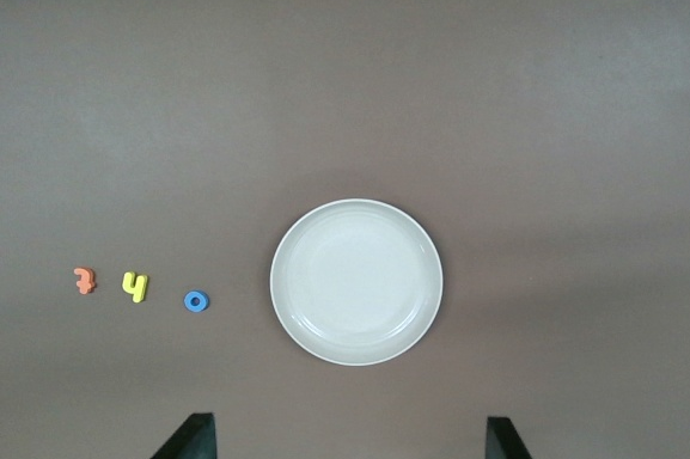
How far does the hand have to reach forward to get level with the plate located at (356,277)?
The plate located at (356,277) is 391 millimetres ahead.
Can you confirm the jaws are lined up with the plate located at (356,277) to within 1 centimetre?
no
